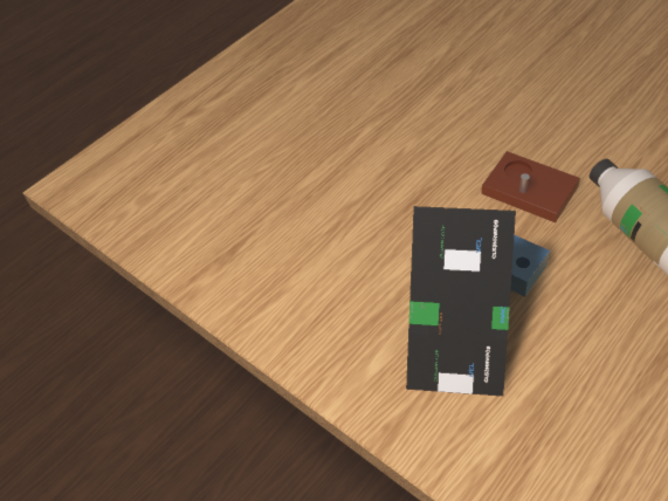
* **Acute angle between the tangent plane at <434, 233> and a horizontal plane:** 48 deg
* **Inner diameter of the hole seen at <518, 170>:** 0.03 meters
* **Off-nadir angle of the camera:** 40 deg
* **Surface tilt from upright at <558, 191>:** 90 deg
